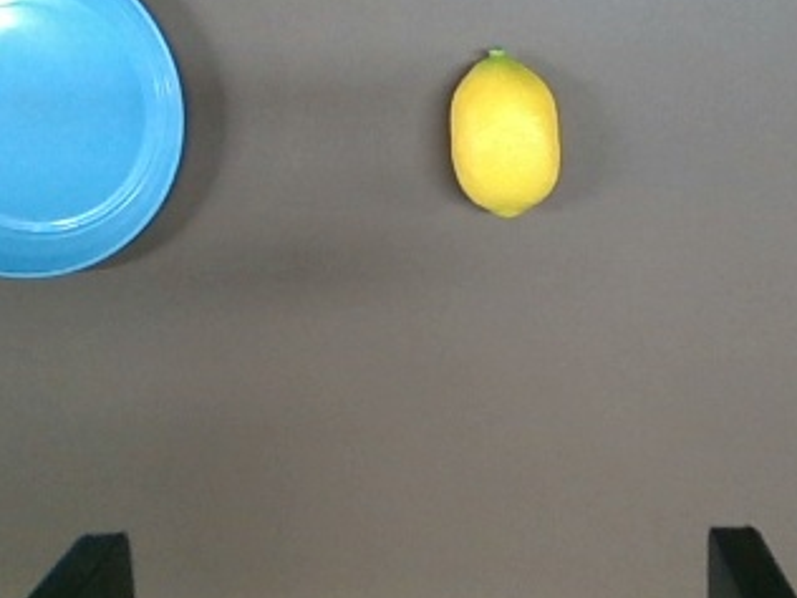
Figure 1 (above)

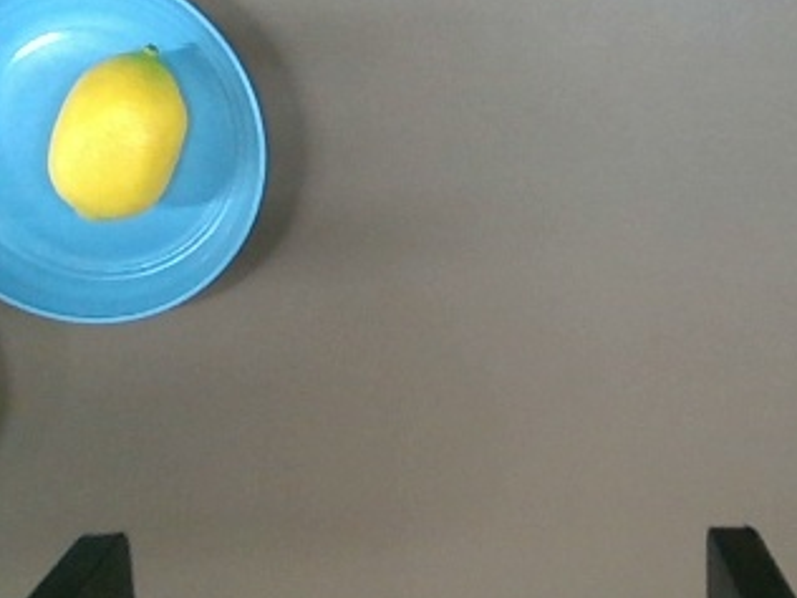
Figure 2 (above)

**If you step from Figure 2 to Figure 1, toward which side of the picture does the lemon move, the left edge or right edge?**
right edge

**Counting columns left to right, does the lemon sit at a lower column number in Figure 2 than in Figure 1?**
yes

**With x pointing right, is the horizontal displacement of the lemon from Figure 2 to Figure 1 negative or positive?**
positive

